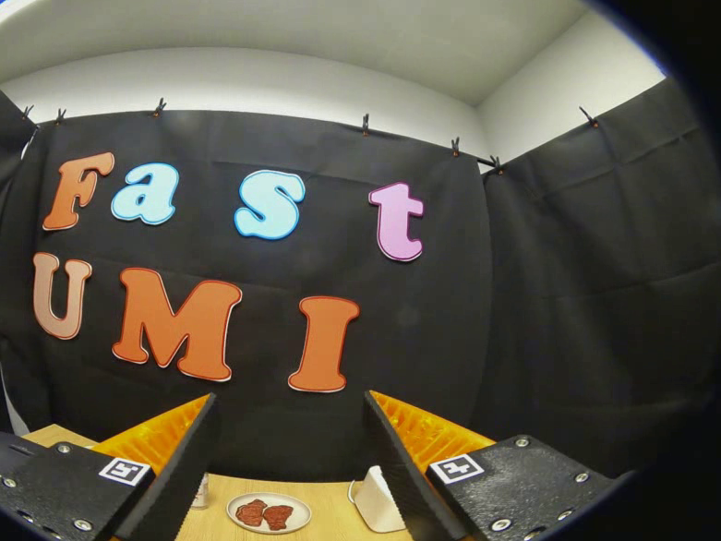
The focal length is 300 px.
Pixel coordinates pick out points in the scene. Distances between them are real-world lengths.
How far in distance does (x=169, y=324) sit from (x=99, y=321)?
23.3 centimetres

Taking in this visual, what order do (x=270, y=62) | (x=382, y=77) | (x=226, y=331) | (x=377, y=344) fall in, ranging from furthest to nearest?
1. (x=382, y=77)
2. (x=270, y=62)
3. (x=377, y=344)
4. (x=226, y=331)

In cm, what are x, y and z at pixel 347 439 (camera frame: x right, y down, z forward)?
(-0.5, 55.2, 72.5)

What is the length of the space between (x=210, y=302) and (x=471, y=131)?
269.5 centimetres

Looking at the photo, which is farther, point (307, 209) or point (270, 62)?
point (270, 62)

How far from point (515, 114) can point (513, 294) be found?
2.085 meters

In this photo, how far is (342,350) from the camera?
30.02 inches

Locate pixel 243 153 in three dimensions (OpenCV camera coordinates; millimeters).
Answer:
(-347, -417, 798)

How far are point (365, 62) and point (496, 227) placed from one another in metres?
2.254

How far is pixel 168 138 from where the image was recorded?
0.728 m

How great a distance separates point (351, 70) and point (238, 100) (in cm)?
112.6

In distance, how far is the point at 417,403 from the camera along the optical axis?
0.803 metres

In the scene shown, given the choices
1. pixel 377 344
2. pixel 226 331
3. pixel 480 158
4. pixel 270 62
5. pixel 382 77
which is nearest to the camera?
pixel 226 331

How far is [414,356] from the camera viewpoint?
2.715 ft

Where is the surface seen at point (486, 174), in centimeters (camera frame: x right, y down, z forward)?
(58.0, -46.5, 116.4)

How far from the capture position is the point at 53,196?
1.758 ft

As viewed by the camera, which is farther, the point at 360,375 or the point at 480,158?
the point at 480,158

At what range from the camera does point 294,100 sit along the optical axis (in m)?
1.779

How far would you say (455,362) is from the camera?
2.844 ft

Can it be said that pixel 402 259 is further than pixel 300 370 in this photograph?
Yes

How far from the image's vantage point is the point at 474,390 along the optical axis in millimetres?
874

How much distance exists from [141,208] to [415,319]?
0.883 m

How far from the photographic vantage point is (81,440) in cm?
43.4
